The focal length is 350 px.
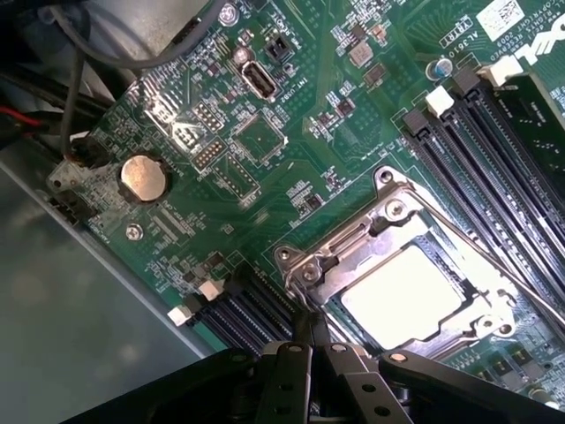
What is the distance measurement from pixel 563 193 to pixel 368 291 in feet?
0.279

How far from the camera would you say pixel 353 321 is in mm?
163

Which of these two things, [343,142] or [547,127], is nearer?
[547,127]

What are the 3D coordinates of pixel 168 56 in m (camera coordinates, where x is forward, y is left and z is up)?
(0.109, 0.036, 0.050)

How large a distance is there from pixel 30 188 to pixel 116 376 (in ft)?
0.335

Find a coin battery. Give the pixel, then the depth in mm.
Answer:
(143, 179), 148 mm

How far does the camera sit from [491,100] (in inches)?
5.10

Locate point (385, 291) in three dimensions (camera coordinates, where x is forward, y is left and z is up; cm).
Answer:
(15.3, -4.6, -3.3)

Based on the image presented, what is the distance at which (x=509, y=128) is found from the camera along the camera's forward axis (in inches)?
5.16

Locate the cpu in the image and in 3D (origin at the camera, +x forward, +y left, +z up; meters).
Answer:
[401,293], at (0.153, -0.053, -0.034)

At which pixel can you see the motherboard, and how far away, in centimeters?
[266,141], 14.5 centimeters

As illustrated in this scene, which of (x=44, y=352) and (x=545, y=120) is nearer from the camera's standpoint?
(x=545, y=120)

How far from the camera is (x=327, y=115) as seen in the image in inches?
5.50

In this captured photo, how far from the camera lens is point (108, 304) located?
16.6cm

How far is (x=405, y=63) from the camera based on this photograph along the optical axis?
13.2cm

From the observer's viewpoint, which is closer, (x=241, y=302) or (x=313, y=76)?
(x=313, y=76)

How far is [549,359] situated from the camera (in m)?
0.167

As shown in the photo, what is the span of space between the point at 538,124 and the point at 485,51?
0.117 ft

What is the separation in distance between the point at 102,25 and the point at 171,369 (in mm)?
163

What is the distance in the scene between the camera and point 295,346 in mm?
111
